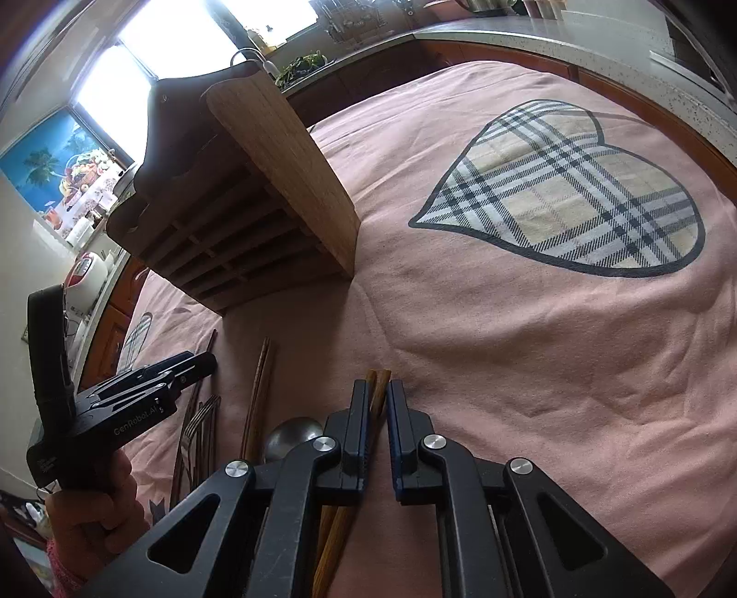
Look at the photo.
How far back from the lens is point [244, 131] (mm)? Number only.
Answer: 99
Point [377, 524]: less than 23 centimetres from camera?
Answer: Yes
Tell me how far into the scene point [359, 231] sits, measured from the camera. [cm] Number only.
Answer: 19.6
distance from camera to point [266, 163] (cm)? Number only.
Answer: 11.3
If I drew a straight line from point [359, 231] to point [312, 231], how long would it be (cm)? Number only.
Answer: 5.7
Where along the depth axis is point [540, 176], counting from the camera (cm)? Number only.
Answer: 14.2
